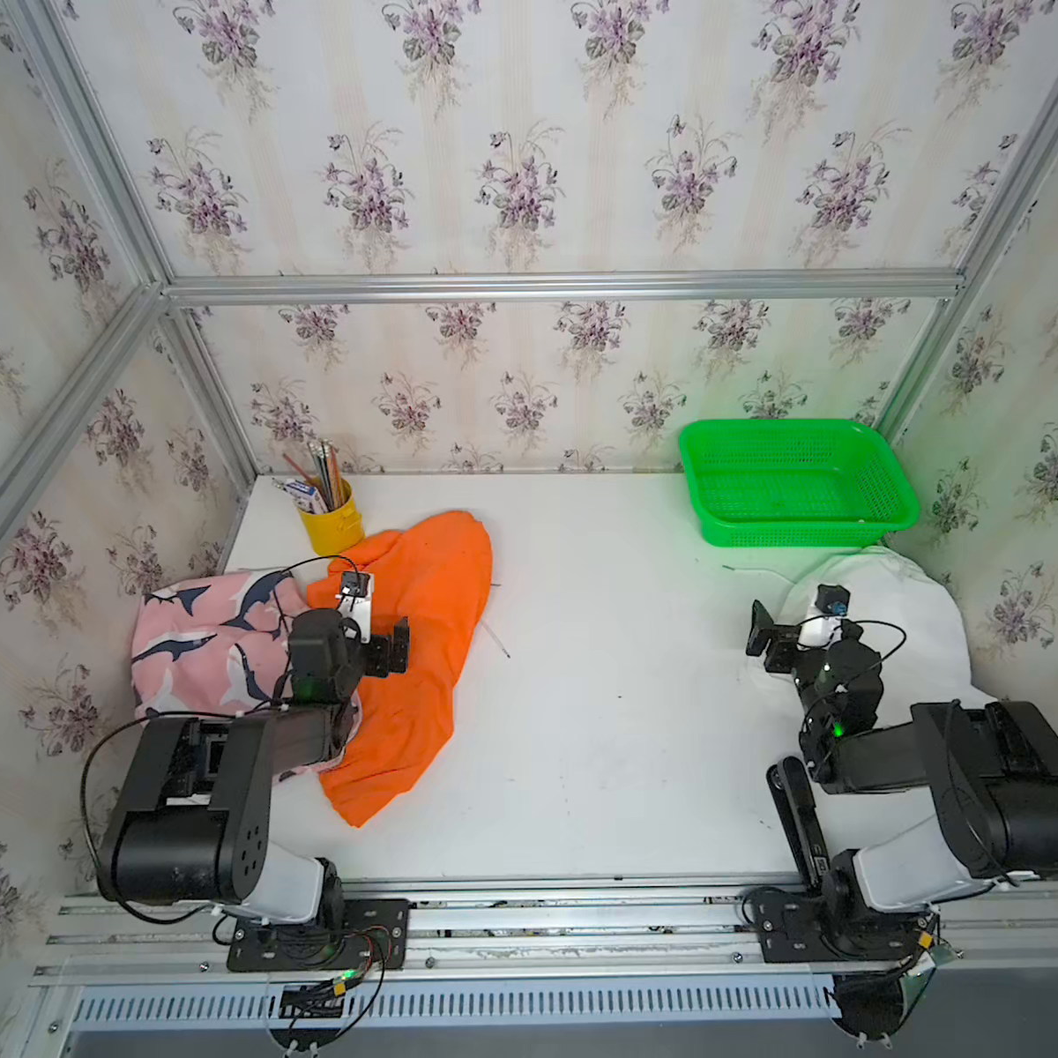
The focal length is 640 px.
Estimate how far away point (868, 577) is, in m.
1.021
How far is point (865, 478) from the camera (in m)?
1.185
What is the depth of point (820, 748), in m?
0.723
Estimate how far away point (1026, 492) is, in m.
0.895
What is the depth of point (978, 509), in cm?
99.2
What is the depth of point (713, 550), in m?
1.131
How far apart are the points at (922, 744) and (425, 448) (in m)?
0.941
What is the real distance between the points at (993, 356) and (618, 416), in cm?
57.5
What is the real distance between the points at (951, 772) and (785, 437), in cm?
82.2
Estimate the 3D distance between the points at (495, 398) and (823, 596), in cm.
64.9
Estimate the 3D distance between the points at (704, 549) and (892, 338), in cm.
45.8
